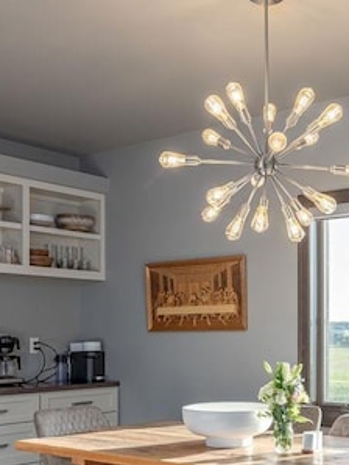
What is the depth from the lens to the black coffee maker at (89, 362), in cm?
521.5
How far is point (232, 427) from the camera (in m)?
2.834
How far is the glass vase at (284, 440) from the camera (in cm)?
273.9
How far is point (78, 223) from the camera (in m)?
5.109
